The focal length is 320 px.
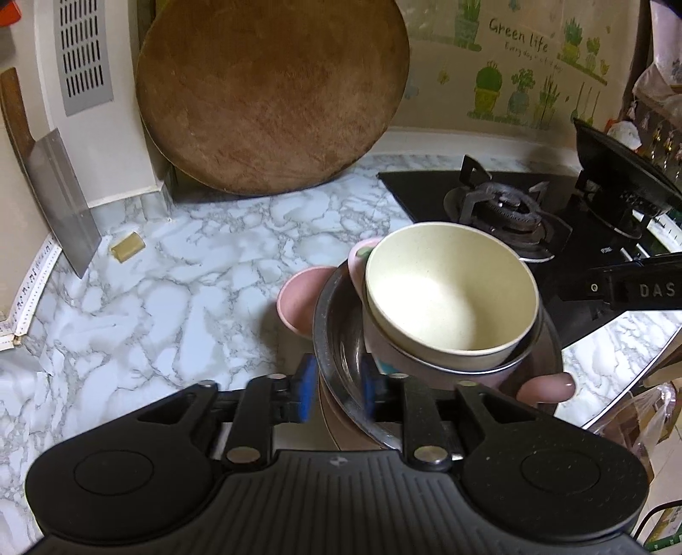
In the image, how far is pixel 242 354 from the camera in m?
0.27

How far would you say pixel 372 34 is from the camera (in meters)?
0.33

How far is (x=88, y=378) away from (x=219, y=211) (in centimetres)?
29.0

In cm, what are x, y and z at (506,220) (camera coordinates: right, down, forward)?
(23.3, -8.8, 39.2)

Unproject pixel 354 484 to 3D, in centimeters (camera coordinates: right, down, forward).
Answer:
(0.3, 3.7, 5.1)

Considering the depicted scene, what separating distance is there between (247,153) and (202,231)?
0.12m

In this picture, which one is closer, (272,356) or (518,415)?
(518,415)

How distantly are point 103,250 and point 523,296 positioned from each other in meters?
0.49

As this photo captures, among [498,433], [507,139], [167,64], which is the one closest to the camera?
[498,433]

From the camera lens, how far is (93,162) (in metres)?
0.32

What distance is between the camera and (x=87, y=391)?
8.74 inches

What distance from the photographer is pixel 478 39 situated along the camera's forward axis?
1.485 feet

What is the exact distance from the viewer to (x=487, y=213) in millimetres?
409

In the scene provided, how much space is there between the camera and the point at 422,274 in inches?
8.53

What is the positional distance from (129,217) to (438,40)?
24.17 inches

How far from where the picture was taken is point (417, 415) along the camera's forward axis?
75 millimetres

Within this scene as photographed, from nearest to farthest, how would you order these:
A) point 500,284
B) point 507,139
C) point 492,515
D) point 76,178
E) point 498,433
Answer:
1. point 492,515
2. point 498,433
3. point 500,284
4. point 76,178
5. point 507,139

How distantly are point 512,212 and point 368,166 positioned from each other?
273mm

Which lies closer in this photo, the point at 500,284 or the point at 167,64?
the point at 500,284

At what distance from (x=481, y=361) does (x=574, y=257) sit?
1.292 ft

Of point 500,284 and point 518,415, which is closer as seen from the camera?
point 518,415

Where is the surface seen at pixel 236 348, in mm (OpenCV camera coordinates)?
(-92, 58, 276)

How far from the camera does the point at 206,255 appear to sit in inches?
14.34
